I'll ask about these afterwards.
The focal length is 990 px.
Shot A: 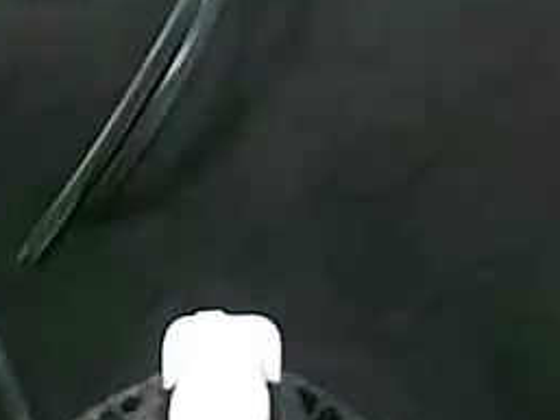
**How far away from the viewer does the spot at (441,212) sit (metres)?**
0.219

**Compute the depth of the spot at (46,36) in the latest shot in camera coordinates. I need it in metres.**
0.220

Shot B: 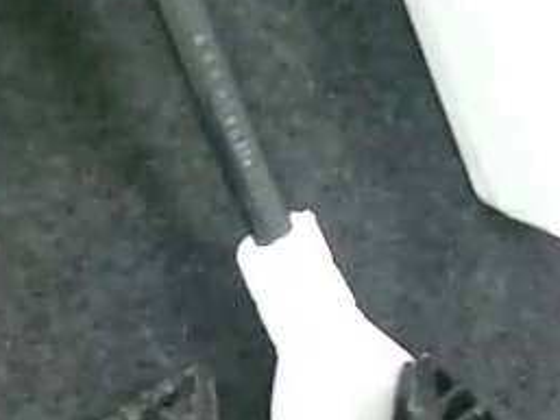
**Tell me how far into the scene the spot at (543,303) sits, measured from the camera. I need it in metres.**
0.140

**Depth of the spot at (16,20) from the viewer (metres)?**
0.110

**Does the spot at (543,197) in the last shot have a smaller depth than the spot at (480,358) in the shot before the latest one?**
Yep

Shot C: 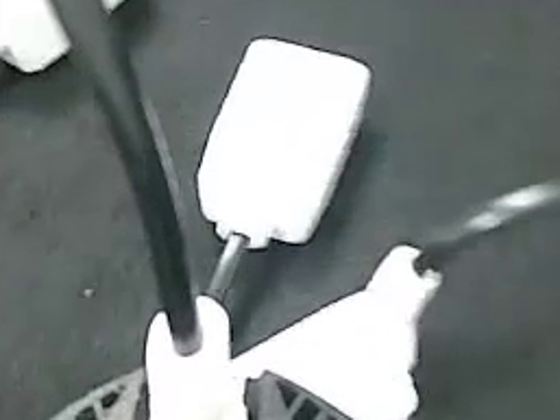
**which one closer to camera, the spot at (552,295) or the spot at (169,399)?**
spot at (169,399)

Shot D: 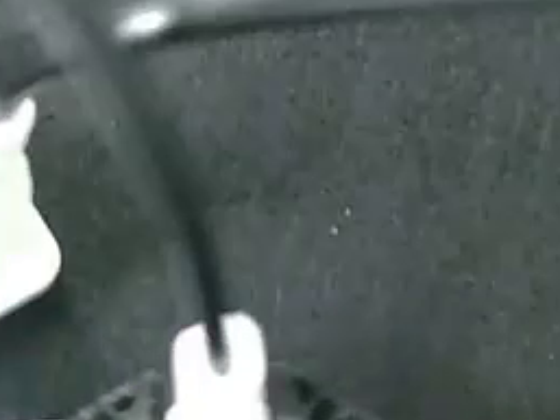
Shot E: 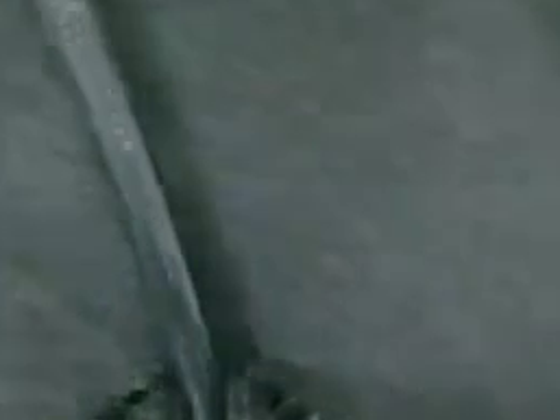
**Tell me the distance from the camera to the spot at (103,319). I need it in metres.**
0.123

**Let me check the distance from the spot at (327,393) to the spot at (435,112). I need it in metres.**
0.039

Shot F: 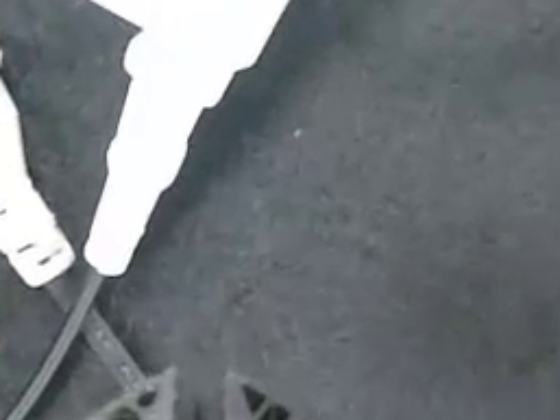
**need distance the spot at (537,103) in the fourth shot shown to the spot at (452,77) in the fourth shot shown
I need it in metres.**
0.015

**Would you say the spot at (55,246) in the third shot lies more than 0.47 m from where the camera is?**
Nope

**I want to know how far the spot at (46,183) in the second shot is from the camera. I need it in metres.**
0.115

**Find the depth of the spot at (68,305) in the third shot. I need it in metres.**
0.243

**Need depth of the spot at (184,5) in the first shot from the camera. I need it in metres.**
0.220

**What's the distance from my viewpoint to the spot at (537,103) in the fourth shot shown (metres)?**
0.160

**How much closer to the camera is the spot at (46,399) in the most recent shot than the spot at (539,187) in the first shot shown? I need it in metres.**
0.044

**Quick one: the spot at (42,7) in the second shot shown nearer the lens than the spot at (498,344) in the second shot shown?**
Yep

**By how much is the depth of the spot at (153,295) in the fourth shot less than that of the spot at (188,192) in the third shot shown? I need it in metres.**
0.116

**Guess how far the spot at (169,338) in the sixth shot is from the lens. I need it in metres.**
0.174

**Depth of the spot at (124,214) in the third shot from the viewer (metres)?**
0.257

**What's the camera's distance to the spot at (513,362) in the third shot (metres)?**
0.233

